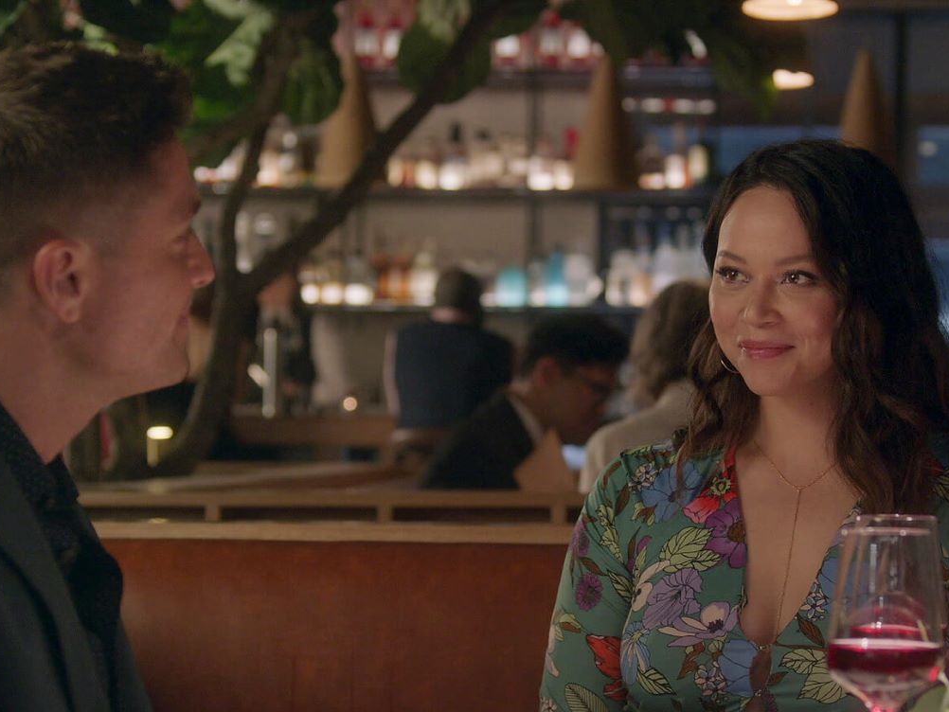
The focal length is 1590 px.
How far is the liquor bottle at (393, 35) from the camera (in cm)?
723.8
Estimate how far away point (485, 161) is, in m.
7.152
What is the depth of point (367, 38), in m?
7.234
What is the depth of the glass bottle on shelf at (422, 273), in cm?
719.9
